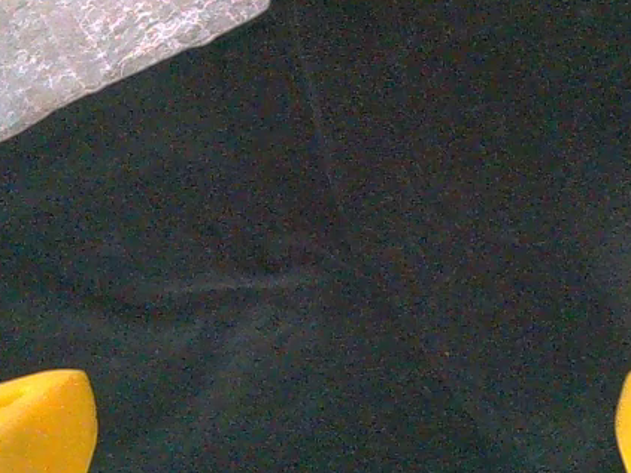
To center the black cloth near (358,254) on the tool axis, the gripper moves 2 mm to the right and 58 mm down.
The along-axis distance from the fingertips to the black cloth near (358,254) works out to 131 mm.
